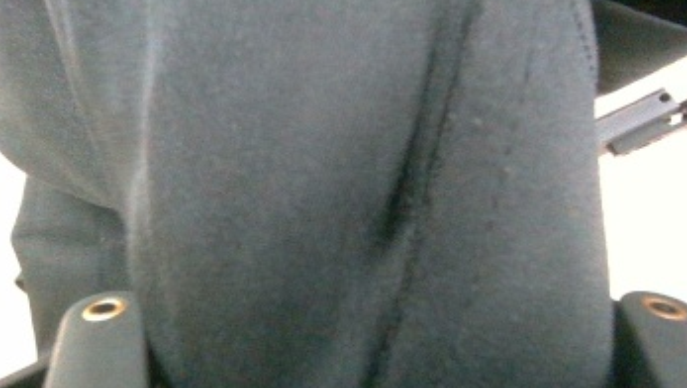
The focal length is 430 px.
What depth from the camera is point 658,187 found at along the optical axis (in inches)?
7.78

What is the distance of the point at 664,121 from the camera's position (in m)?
0.158

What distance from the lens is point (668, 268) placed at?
18.1cm

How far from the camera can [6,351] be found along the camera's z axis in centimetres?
11.3

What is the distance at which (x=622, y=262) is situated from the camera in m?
0.176

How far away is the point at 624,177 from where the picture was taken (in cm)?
19.6
